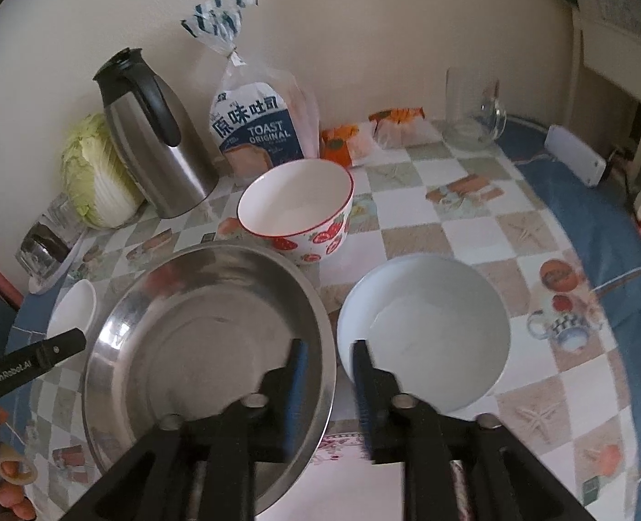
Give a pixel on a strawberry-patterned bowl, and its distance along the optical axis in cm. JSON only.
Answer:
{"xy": [298, 211], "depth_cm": 30.8}

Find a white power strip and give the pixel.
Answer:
(575, 156)

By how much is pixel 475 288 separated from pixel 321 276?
142 mm

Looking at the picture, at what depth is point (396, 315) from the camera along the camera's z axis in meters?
0.198

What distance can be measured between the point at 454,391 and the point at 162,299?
0.261m

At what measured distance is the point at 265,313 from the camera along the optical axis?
22.0 centimetres

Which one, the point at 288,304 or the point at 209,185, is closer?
the point at 288,304

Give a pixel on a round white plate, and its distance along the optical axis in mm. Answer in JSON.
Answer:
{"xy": [431, 331], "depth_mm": 189}

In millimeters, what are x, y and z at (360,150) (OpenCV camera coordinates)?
(51, -145, 348)

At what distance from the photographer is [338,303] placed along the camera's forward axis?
0.246 m

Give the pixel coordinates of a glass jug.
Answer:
(472,111)

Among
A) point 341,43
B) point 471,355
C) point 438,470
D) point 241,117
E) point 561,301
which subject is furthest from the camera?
point 341,43

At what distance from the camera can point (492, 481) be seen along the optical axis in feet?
0.126

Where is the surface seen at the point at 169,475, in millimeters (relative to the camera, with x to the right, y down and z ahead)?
(-35, 48, 43)

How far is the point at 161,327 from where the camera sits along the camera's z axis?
233mm

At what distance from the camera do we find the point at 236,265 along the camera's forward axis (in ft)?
0.770

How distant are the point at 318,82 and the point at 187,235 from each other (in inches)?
12.64

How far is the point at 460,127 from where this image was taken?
354mm

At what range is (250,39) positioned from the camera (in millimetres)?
335

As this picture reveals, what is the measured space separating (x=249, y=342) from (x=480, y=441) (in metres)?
0.185
